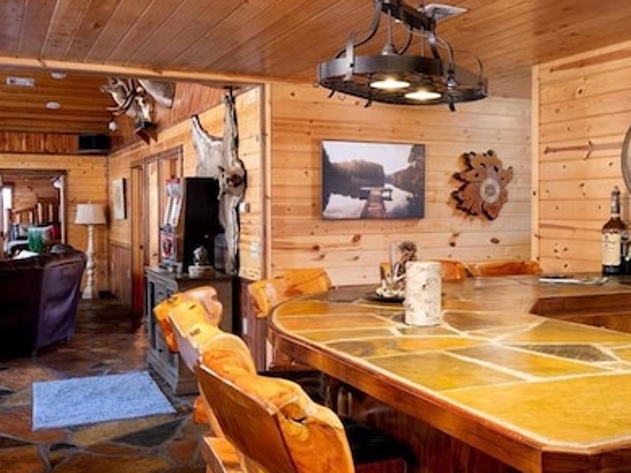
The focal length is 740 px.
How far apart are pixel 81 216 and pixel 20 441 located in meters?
7.62

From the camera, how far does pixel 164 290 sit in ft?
19.9

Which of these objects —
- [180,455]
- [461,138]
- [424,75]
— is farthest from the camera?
[461,138]

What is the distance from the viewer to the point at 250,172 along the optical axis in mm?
5761

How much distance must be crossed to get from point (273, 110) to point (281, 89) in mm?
164

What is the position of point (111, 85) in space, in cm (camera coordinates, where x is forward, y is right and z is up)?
(904, -238, 178)

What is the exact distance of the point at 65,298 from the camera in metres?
7.61

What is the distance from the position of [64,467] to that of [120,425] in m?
0.77

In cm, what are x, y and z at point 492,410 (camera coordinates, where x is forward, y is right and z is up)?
(117, 29, -28)

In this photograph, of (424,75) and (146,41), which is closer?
(424,75)

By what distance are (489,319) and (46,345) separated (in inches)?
242

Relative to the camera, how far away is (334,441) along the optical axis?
101 cm

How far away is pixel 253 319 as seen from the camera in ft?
18.6

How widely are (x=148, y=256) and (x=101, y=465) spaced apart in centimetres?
572

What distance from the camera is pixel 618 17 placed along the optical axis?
3661mm

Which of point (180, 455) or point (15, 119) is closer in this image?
point (180, 455)

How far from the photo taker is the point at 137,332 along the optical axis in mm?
8499

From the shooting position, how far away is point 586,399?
1233 millimetres

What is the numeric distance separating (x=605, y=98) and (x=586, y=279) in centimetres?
129

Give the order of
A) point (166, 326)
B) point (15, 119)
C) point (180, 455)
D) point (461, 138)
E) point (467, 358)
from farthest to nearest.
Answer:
point (15, 119) → point (461, 138) → point (180, 455) → point (166, 326) → point (467, 358)

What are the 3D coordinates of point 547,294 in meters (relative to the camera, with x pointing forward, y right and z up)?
(3.03, 0.97, -0.24)

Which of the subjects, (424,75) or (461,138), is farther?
(461,138)

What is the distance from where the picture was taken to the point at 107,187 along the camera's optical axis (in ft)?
40.9
